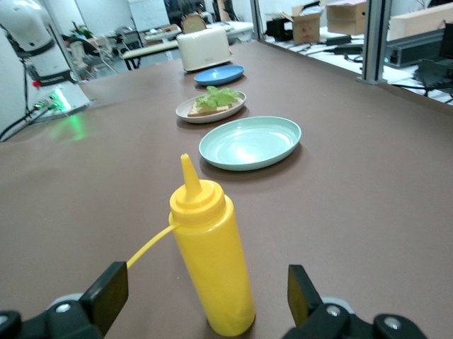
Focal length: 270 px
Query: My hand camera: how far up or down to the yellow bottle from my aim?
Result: 0.7 inches up.
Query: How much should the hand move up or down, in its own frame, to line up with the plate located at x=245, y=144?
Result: 2.6 inches up.
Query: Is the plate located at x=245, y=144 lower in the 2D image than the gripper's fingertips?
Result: No.
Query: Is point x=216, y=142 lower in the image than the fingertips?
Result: No.
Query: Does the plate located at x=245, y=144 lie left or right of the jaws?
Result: Right.
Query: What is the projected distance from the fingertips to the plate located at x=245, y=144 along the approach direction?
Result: Approximately 15.6 inches.
